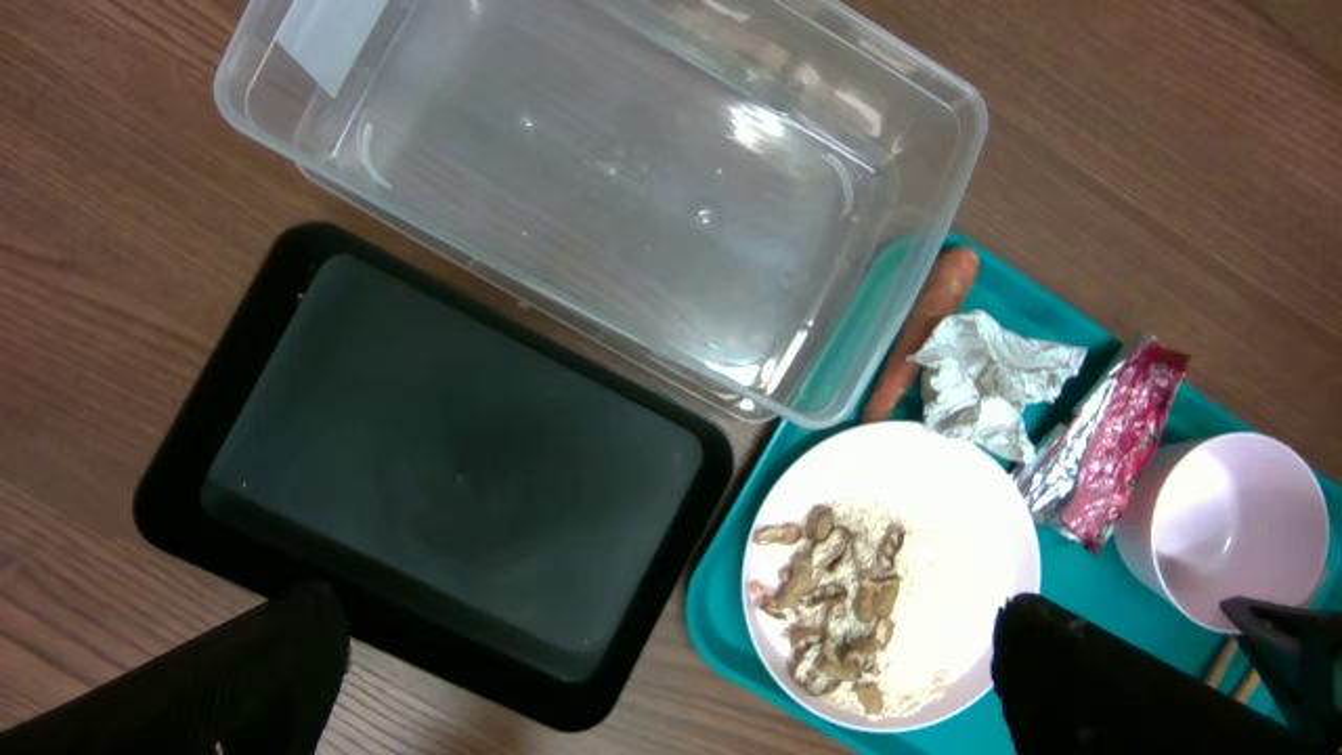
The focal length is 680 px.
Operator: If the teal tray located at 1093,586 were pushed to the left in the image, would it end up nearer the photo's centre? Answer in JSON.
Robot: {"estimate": "yes"}
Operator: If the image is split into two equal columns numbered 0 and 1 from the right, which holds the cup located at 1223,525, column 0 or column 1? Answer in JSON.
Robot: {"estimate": "column 0"}
